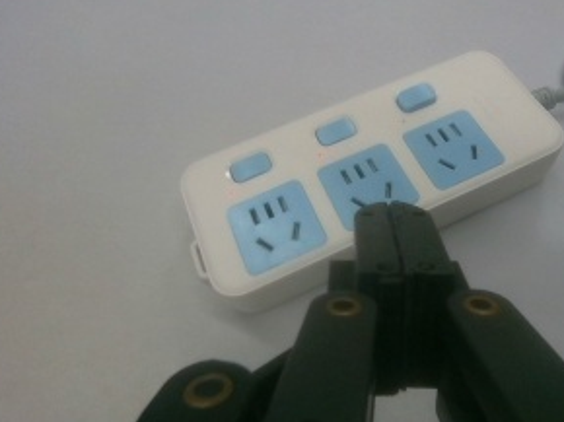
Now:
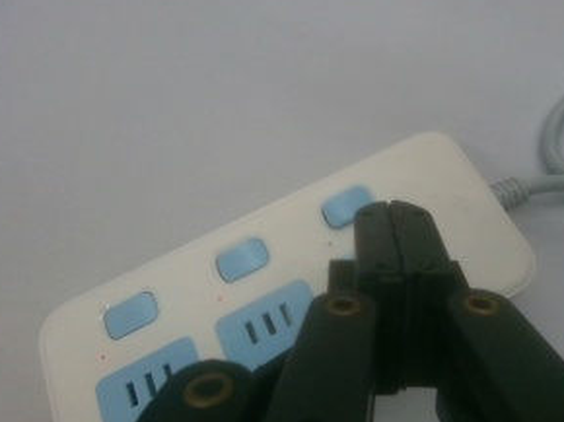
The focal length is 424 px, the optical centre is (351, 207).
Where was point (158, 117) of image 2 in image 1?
[252, 57]
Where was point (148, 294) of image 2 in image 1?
[263, 154]
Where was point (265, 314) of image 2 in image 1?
[356, 165]
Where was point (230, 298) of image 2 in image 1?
[328, 155]
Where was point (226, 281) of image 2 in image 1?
[324, 144]
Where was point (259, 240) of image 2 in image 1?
[349, 118]
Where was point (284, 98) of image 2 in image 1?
[354, 44]
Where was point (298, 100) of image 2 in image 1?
[365, 46]
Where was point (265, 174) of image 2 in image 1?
[340, 96]
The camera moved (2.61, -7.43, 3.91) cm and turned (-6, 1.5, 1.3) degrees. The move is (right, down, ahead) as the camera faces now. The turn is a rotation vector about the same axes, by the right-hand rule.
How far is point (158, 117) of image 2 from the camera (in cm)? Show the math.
In image 1: (252, 57)
Lens distortion: small
Corrected for the turn = (252, 57) rotated by (6, -1.5, -1.3) degrees = (231, 6)
Shift in y = 6 - 117 = -111 px
Pixels from centre = 6 - 207 = -201 px
Depth = (focal length * move down - pixels from centre * move ahead) / shift = (424 * (-7.43) - (-201) * 3.91) / (-111) = (-3150.32 - (-785.91)) / (-111) = -2364.41 / (-111) = 21.3 cm
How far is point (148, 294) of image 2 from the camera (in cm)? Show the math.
In image 1: (263, 154)
Lens distortion: small
Corrected for the turn = (263, 154) rotated by (6, -1.5, -1.3) degrees = (248, 110)
Shift in y = 110 - 294 = -184 px
Pixels from centre = 110 - 207 = -97 px
Depth = (focal length * move down - pixels from centre * move ahead) / shift = (424 * (-7.43) - (-97) * 3.91) / (-184) = (-3150.32 - (-379.27)) / (-184) = -2771.05 / (-184) = 15.1 cm
